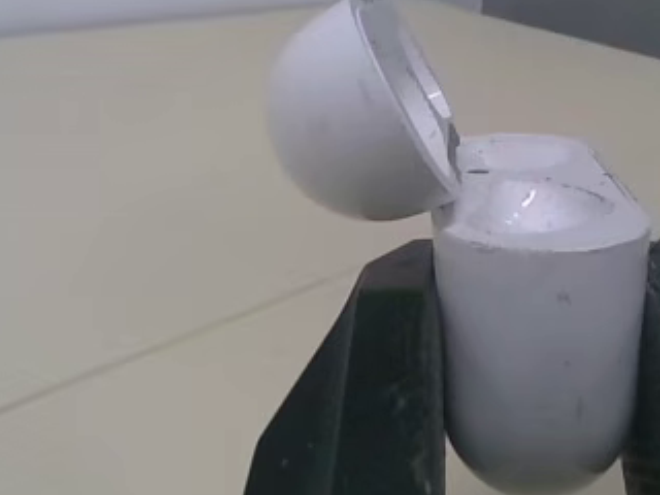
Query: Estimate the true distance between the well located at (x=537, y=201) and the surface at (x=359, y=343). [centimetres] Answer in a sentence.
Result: The distance from the well located at (x=537, y=201) to the surface at (x=359, y=343) is 2 cm.
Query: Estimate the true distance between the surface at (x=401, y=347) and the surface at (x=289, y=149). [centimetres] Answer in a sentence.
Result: The distance from the surface at (x=401, y=347) to the surface at (x=289, y=149) is 2 cm.
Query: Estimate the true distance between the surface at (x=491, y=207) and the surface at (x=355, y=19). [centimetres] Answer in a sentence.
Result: The distance from the surface at (x=491, y=207) to the surface at (x=355, y=19) is 2 cm.
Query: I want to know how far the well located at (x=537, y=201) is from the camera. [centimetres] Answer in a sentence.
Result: The camera is separated from the well located at (x=537, y=201) by 7 cm.
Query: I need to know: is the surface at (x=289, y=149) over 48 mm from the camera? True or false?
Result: True
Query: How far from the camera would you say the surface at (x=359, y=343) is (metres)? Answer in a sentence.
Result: Looking through the camera, the surface at (x=359, y=343) is about 0.07 m away.
